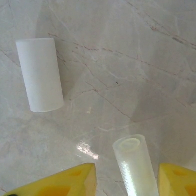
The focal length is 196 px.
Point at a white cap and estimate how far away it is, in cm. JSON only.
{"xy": [40, 74], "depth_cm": 8.4}
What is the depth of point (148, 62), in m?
0.085
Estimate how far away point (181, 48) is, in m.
0.081
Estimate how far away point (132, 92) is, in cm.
9.1
